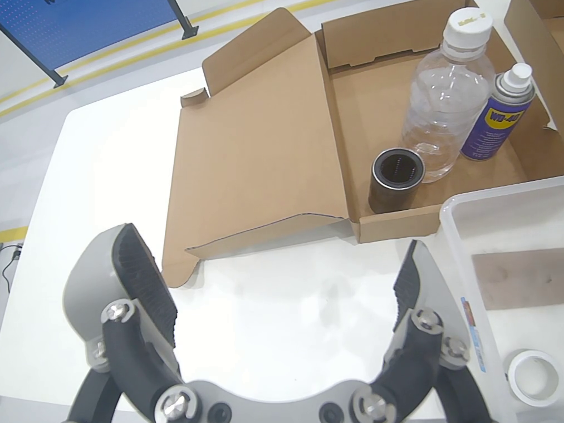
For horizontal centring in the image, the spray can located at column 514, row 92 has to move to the left.
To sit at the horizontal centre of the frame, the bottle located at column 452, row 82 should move left.
